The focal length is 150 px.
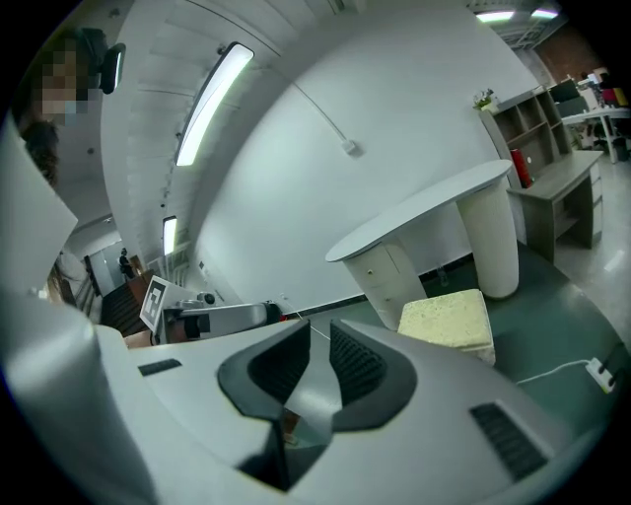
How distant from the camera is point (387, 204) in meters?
1.098

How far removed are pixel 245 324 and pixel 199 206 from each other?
2.921m

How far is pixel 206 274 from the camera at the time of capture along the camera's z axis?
9.916 feet

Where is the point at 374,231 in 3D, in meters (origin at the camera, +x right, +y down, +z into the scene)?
(0.318, -0.103, 0.816)

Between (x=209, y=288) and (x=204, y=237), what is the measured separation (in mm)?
1691

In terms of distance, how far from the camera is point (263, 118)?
116.1cm

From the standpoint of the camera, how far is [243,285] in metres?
2.438

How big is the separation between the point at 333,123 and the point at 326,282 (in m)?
1.543

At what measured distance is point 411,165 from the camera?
0.909 metres

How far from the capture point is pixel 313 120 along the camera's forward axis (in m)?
1.030

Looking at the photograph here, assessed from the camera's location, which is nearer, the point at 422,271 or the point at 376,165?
the point at 376,165

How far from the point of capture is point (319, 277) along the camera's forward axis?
1.668 m

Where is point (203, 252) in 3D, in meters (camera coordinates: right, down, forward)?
(-2.375, 0.054, 2.642)

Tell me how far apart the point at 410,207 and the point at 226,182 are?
204.8cm

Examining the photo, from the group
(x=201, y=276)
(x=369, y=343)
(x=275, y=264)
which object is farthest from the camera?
(x=201, y=276)

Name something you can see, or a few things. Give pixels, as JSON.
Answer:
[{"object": "table", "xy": [426, 201]}]

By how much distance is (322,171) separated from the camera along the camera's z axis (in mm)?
1188

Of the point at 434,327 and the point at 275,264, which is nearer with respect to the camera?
the point at 434,327
